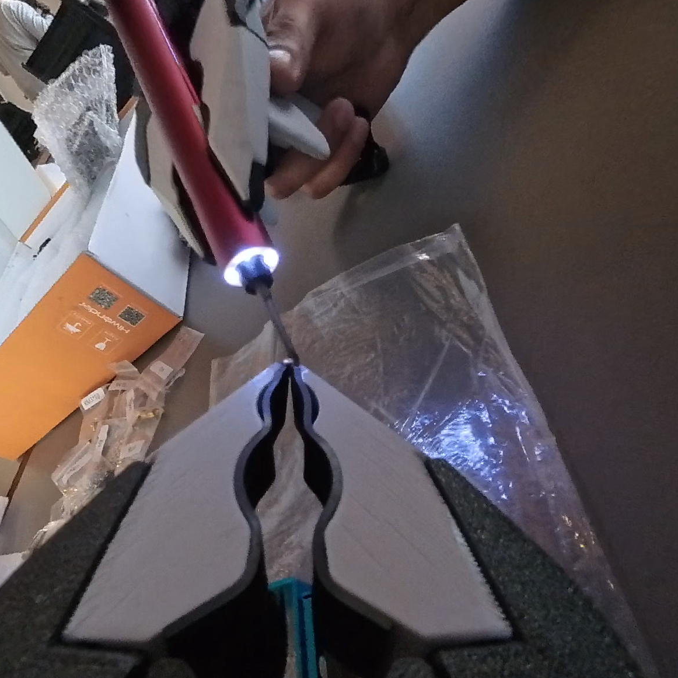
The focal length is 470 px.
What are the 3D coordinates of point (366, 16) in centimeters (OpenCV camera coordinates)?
(1.1, -15.7, 27.0)

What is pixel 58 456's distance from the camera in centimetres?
39.7

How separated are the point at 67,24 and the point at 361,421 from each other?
7.426ft

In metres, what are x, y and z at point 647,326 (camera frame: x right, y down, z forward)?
(0.096, -0.001, 0.160)

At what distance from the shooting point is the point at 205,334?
1.122 ft

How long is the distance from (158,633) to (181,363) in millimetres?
299

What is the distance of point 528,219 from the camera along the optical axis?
216 millimetres

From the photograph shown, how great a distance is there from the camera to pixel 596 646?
0.06 m

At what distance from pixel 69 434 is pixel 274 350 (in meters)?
0.26

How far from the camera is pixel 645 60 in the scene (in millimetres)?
228

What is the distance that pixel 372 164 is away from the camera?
304 mm

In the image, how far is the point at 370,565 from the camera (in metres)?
0.07

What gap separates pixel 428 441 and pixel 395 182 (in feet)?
0.56

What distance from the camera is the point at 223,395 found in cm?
28.4

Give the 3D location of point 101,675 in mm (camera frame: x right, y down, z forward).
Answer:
(-30, 42, 50)

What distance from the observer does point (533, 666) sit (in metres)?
0.06
